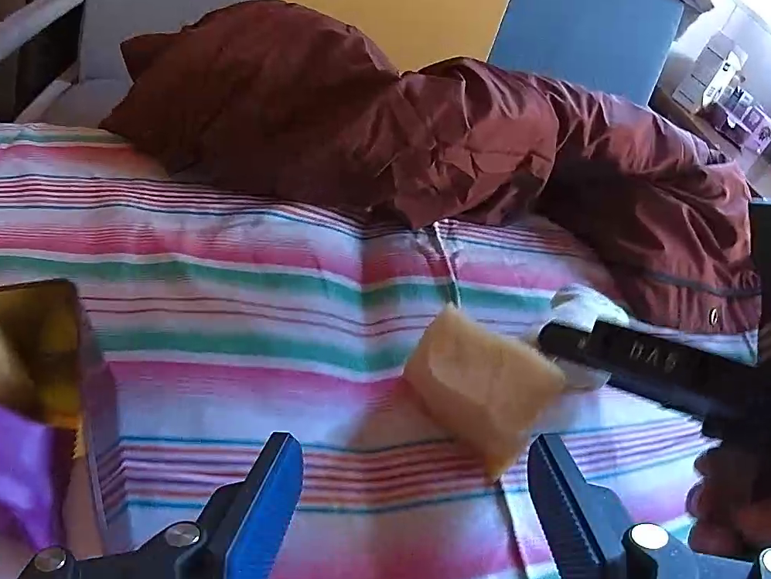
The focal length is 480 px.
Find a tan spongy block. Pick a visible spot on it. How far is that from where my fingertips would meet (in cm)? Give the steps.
Where the fingertips would meet: pixel (413, 438), depth ≈ 13.1 cm
Tan spongy block: pixel (482, 383), depth ≈ 19.1 cm
Forward = object depth − fingertip depth = 19.1 − 13.1 = 6.0 cm
Right of the fingertips ≈ 2.8 cm
Down from the fingertips ≈ -0.7 cm
Straight-line distance = √(forward² + right² + down²) = √(6.0² + 2.8² + (-0.7)²) = 6.7 cm
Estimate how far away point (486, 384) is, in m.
0.190
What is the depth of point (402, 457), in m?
0.220
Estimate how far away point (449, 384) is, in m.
0.193
